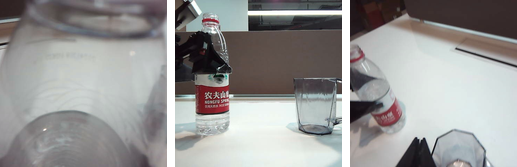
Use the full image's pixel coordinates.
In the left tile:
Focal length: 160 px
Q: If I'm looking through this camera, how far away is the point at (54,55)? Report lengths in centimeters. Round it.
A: 40 cm.
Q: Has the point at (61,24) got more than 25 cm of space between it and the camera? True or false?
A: True.
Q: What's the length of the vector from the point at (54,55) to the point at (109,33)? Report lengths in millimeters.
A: 221 mm.
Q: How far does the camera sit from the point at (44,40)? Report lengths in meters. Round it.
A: 0.43 m.
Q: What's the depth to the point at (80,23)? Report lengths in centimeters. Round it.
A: 52 cm.
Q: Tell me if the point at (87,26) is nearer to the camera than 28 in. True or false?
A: True.
